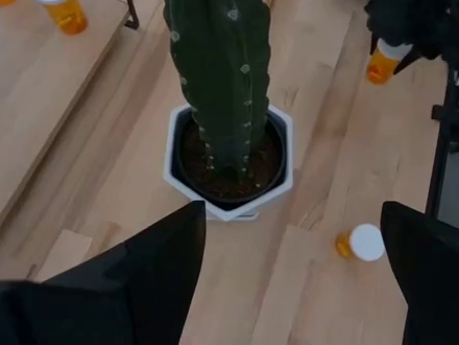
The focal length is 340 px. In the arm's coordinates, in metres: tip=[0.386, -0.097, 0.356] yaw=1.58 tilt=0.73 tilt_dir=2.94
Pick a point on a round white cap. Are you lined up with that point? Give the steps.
Round white cap: pixel (366, 244)
Where the gripper would land if lowered straight down: (228, 272)
Error right in the picture ≈ 0.165 m
Error up in the picture ≈ 0.030 m
Picture right, in the arm's axes = (cos(yaw), sin(yaw)) = (cos(1.58), sin(1.58)) = (-0.009, 1.000)
Picture up, in the arm's axes = (-sin(yaw), cos(yaw)) = (-1.000, -0.009)
Move = error right × picture right + error up × picture up = 0.165 × (-0.009, 1.000) + 0.030 × (-1.000, -0.009) = (-0.031, 0.165) m
Goal = tip + move = (0.386, -0.097) + (-0.031, 0.165) = (0.355, 0.068) m
Length of the move = √((-0.031)² + 0.165²) = 0.168 m
Lined up (within 0.02 m)? 0.168 ≥ 0.02, so no
